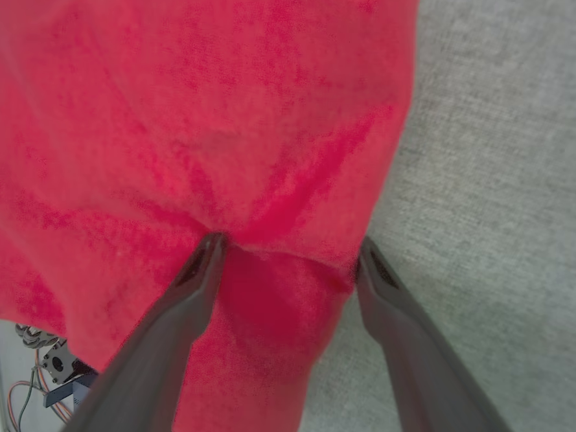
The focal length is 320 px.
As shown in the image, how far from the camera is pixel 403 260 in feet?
0.327

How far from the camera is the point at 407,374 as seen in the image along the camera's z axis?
6.8 centimetres

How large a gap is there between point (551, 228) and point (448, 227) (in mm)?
25

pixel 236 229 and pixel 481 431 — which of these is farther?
pixel 236 229

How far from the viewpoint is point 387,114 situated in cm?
8.6

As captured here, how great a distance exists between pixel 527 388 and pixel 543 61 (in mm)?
94

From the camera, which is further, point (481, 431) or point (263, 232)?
point (263, 232)

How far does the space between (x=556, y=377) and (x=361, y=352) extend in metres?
0.057

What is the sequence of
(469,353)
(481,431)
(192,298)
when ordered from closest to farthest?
(481,431)
(192,298)
(469,353)

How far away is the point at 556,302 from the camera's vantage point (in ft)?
0.295

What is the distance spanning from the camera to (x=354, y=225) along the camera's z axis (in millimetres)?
94

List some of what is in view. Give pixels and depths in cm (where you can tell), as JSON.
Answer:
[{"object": "shirt", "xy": [119, 111]}, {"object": "cushion", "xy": [541, 175], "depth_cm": 8.4}]

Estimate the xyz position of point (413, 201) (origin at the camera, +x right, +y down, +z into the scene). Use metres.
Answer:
(0.037, -0.004, 0.095)

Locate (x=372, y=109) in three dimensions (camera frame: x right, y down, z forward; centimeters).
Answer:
(2.3, -2.9, 8.7)

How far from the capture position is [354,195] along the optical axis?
9.2cm

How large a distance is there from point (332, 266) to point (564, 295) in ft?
0.209

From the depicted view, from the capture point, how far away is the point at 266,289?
110 mm

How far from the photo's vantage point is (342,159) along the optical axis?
91mm
